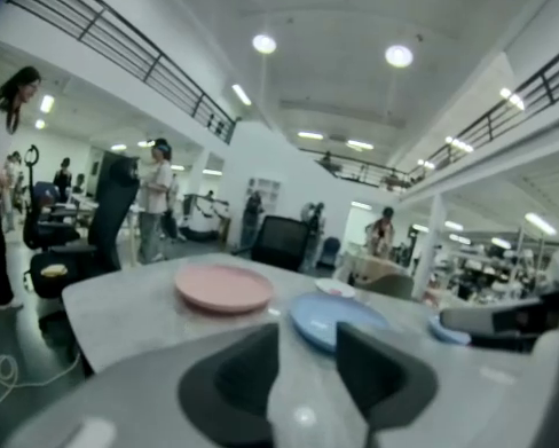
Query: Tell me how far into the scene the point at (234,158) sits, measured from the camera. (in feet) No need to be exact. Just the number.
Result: 16
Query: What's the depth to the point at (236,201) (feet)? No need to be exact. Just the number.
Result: 15
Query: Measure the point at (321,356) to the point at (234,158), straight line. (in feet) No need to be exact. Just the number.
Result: 17
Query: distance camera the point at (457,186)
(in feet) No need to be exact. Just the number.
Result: 7
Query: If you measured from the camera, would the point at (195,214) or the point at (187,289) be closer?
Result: point at (187,289)
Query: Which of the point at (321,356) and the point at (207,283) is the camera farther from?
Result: point at (207,283)
